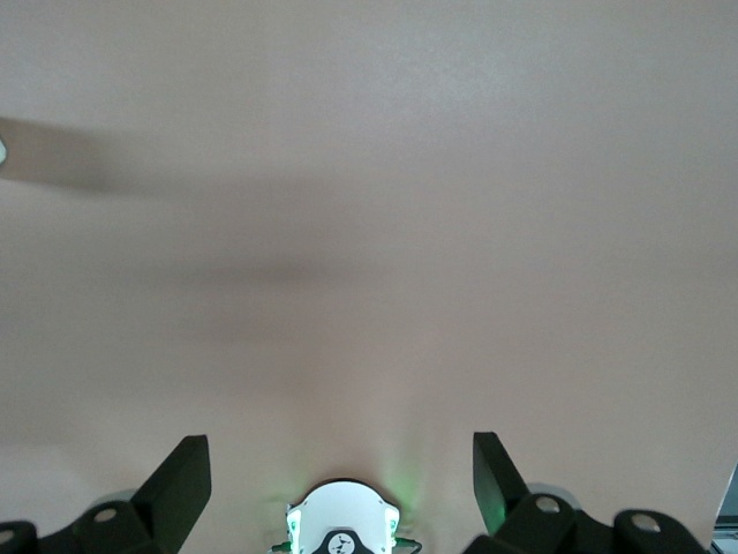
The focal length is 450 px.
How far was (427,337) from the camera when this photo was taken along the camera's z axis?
2.151ft

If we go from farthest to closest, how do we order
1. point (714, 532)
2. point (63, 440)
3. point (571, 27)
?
1. point (714, 532)
2. point (63, 440)
3. point (571, 27)

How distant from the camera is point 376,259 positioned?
0.612 metres

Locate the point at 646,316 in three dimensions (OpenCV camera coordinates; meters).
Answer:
(0.409, 0.057, 0.659)

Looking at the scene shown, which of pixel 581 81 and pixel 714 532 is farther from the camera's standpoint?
pixel 714 532

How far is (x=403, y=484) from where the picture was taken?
0.748 m

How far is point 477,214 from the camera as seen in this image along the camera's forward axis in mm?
596

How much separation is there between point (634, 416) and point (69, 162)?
0.902 m

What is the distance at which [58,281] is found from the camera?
23.71 inches

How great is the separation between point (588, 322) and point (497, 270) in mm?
168

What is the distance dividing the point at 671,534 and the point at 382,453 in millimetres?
675

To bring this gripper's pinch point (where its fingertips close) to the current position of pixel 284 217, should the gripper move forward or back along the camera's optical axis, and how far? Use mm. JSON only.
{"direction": "forward", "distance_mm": 424}

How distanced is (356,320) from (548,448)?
1.299ft

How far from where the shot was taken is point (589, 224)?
1.994 ft

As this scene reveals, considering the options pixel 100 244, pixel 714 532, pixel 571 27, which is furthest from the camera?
pixel 714 532

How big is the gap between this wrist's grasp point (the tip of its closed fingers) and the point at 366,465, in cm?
61.9

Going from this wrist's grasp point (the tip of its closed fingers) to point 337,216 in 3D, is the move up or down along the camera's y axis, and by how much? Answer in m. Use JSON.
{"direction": "up", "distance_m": 0.142}

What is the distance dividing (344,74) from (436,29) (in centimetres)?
12.0

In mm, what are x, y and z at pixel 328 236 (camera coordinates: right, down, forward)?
(-58, -57, 598)

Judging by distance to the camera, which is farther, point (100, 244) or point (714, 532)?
point (714, 532)

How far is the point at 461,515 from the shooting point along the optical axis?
77.8 cm

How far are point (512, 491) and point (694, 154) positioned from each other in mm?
645

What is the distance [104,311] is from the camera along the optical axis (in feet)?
2.035

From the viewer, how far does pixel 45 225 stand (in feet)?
1.891

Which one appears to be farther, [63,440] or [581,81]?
[63,440]

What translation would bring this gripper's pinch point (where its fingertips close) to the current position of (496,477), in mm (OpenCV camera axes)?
(45, -6, -43)

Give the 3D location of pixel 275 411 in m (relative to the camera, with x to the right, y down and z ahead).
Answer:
(-0.149, 0.205, 0.688)
